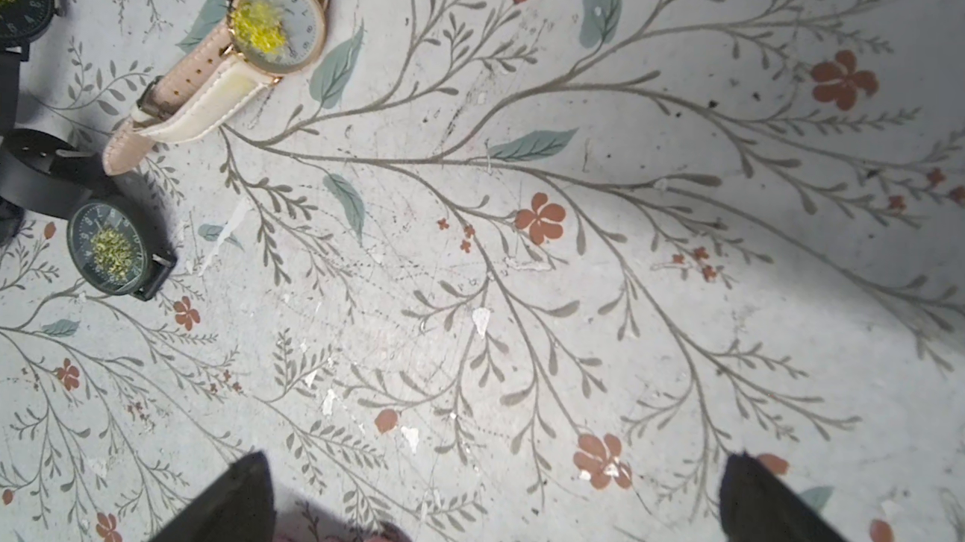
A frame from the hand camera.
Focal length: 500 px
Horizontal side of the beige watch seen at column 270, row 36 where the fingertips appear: right
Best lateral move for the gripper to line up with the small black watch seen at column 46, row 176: left.
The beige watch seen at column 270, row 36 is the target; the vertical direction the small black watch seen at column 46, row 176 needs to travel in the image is up.
